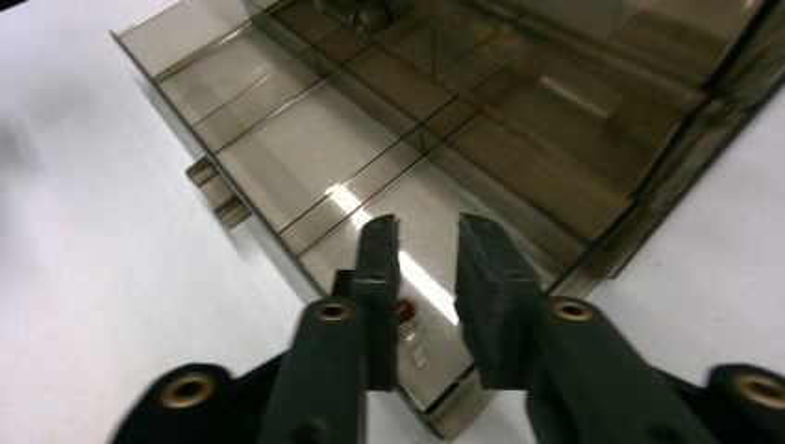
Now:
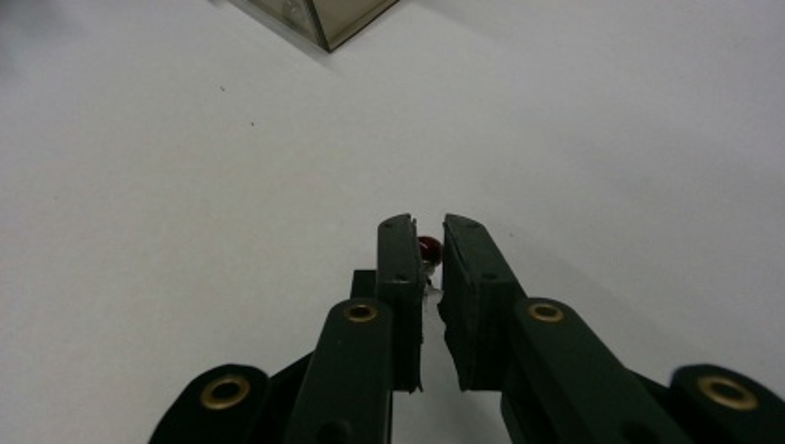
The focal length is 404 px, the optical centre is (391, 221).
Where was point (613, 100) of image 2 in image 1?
out of view
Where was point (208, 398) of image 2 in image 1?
on the gripper
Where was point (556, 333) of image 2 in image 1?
on the gripper
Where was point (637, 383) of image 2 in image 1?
on the gripper
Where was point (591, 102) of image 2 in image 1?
out of view
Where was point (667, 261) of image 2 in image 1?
out of view
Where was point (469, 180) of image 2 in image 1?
out of view
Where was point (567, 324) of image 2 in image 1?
on the gripper
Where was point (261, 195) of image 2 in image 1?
out of view
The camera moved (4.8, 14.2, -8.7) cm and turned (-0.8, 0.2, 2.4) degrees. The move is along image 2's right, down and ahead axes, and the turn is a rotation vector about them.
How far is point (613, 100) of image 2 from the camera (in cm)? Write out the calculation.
In image 1: out of view, so can't triangulate
Depth: about 16.0 cm
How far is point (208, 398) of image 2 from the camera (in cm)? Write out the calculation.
In image 1: it moves with the camera, so can't triangulate
Depth: about 5.4 cm
